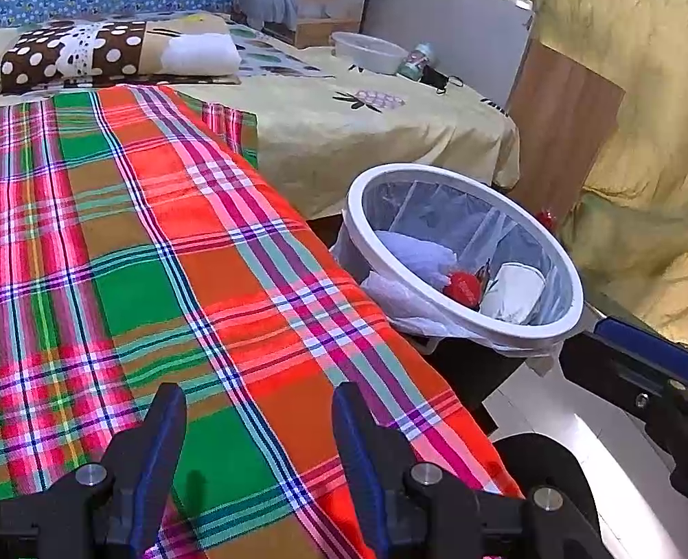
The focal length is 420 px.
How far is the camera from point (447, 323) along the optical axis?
11.06 inches

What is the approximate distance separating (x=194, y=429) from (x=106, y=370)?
5.4cm

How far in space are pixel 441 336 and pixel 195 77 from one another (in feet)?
2.323

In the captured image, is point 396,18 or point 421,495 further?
point 396,18

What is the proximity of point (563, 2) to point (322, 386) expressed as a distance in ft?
3.959

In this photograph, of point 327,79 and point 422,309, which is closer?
point 422,309

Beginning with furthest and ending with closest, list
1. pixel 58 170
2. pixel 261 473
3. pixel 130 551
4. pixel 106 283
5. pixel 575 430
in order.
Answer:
pixel 575 430, pixel 58 170, pixel 106 283, pixel 261 473, pixel 130 551

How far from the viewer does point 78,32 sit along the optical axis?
58.8 centimetres

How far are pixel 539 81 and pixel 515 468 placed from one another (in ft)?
3.405

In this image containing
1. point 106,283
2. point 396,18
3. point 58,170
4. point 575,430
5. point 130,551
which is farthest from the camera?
point 396,18

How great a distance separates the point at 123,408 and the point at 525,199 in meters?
1.168

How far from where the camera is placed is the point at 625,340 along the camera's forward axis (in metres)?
0.162

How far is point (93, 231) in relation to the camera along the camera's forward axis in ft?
0.769

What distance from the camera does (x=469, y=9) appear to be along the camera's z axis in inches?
40.41

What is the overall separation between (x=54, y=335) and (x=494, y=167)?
103.5 centimetres

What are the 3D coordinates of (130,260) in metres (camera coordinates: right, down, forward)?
(-0.125, -0.012, 0.226)

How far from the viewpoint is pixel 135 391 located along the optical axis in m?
0.171

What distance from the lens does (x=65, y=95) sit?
14.01 inches

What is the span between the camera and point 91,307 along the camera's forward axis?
19.8cm

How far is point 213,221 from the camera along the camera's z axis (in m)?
0.276

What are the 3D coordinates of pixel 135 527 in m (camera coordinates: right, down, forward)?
(-0.036, 0.046, 0.061)

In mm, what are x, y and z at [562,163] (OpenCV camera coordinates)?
(598, -302, 1000)

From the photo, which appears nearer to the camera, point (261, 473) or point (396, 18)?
point (261, 473)
